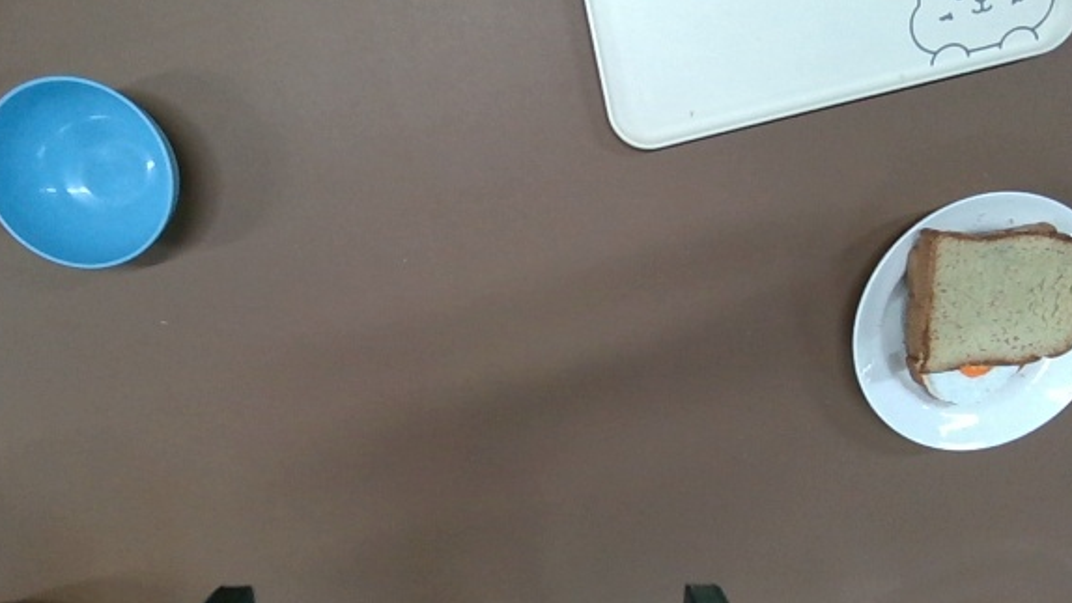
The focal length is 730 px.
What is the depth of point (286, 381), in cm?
61.4
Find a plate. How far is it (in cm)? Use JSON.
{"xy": [1044, 385], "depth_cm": 62.8}
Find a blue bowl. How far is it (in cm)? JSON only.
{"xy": [73, 161], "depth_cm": 54.7}
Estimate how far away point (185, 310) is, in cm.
59.5
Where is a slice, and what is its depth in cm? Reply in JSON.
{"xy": [1000, 299], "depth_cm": 55.9}
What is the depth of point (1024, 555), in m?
0.688
